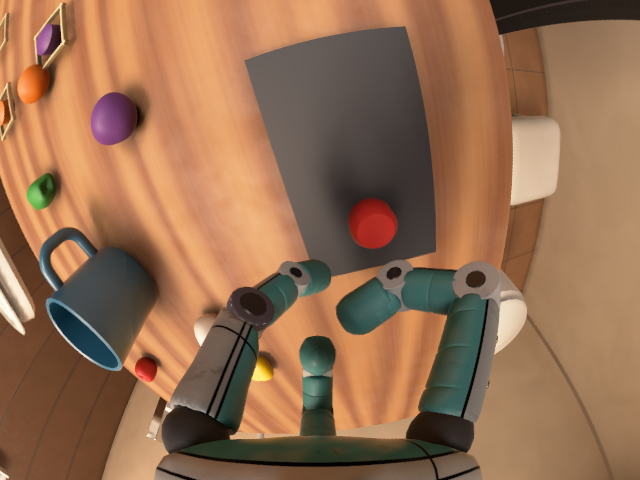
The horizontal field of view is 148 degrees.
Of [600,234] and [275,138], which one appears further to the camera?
[600,234]

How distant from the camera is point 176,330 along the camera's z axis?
224 mm

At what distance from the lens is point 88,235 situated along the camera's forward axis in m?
0.164

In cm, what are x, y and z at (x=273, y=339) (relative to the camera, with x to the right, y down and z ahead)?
(-4.5, 9.7, 22.6)

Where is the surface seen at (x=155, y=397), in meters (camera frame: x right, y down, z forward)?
(-1.333, 1.276, 1.410)

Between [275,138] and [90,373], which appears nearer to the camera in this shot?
[275,138]

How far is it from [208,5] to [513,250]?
5.314ft

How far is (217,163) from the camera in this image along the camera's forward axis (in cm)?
14.1

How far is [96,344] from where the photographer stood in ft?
0.491

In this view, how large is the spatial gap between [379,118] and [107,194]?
208mm

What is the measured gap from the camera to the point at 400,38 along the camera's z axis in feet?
0.322

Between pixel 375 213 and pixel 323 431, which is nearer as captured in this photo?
pixel 323 431

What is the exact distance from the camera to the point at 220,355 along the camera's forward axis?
0.173 ft

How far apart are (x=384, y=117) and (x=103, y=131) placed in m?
0.165

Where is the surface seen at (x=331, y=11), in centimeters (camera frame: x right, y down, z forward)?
(0.6, -12.7, 9.6)

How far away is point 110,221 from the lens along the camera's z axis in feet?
0.518

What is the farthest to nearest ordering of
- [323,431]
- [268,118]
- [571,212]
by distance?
[571,212], [268,118], [323,431]

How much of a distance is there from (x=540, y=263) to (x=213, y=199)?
5.704 ft

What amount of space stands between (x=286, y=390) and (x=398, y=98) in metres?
0.337

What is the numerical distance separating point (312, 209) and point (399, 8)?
0.452ft

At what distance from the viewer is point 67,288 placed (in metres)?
0.111

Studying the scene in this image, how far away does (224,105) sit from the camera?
0.405ft

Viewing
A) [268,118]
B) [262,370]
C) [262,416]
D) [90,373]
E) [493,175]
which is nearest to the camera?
[268,118]
